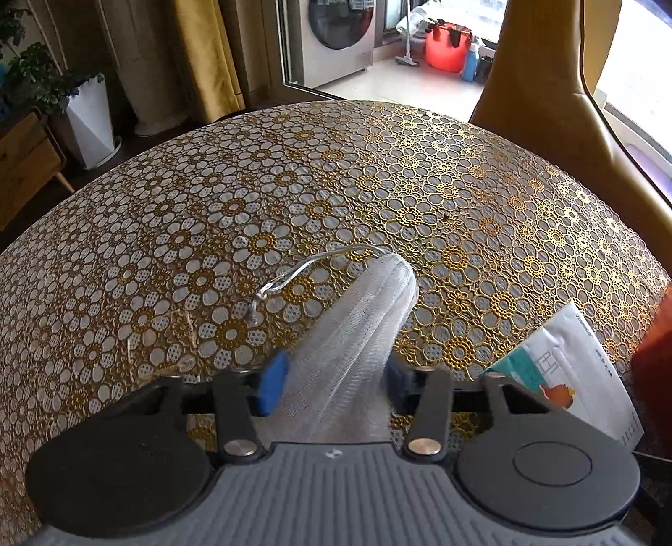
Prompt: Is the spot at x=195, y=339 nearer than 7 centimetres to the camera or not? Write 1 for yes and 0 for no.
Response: 0

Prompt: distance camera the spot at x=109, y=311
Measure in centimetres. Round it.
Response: 18 centimetres.

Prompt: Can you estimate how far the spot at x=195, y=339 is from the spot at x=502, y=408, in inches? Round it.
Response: That's roughly 7 inches.

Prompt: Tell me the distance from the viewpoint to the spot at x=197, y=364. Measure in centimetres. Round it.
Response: The spot at x=197, y=364 sits about 17 centimetres away.

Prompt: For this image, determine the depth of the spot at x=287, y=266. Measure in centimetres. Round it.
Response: The spot at x=287, y=266 sits about 20 centimetres away.

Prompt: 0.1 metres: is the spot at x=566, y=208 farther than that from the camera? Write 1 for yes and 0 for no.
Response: 1

